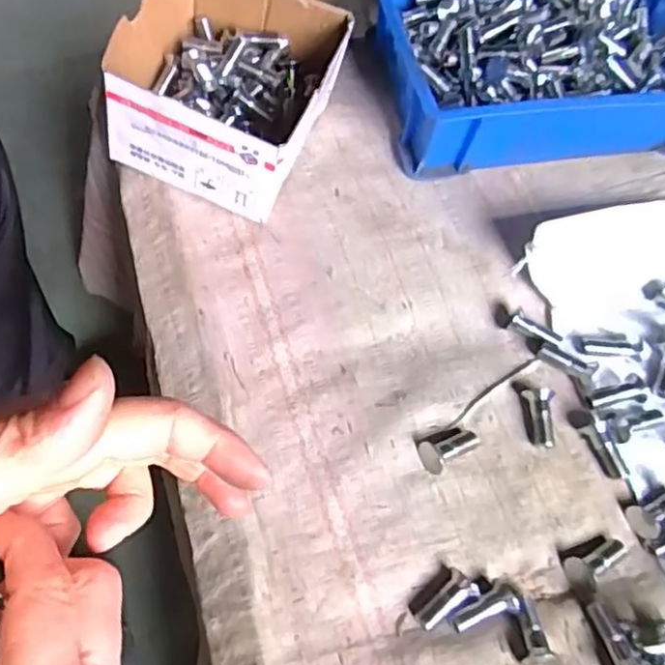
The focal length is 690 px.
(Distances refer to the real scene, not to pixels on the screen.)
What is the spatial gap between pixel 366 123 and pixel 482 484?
0.973 ft

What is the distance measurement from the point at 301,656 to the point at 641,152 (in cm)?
46.5

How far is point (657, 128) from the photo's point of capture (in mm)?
546

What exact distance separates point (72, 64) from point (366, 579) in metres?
0.874

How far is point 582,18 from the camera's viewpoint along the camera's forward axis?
569 millimetres

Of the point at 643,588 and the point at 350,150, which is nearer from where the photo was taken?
the point at 643,588

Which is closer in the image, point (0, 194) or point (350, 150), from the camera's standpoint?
point (0, 194)

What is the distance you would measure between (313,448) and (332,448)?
0.037ft

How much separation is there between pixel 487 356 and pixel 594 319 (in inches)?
3.54

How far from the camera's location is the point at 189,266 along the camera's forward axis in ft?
1.515

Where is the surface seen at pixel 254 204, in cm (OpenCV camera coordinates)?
(-5.6, -9.1, 47.7)

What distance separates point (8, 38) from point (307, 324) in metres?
0.842

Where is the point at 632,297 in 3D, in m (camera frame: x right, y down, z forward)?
(0.211, -0.028, 0.535)

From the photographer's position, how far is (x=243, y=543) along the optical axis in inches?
15.22

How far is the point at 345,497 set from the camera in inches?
16.33

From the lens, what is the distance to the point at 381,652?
0.385 meters

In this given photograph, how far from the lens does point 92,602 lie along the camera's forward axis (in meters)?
0.216

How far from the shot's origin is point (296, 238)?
19.51 inches

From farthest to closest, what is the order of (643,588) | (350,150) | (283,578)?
1. (350,150)
2. (643,588)
3. (283,578)

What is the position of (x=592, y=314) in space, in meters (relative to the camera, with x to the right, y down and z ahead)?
(0.178, -0.015, 0.519)

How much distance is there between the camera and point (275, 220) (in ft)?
1.633

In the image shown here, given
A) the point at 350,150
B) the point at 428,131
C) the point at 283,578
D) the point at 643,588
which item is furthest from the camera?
the point at 350,150

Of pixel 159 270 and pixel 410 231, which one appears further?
pixel 410 231
